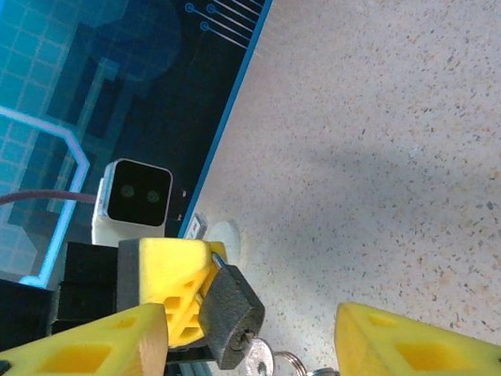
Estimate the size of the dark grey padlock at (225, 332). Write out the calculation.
Actual size ≈ 3.7 cm
Edges: (217, 365), (242, 275)
Apparent size = √((242 − 217)² + (365 − 275)²) = 93 px
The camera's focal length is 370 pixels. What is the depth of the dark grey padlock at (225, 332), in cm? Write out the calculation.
Depth = focal length × actual size / apparent size = 370 × 3.7 / 93 = 14.7 cm
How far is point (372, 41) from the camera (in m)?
0.35
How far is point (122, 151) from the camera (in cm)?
69.5
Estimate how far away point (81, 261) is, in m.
0.21
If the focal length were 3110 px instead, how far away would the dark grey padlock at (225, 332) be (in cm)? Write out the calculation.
Depth = focal length × actual size / apparent size = 3110 × 3.7 / 93 = 123.7 cm
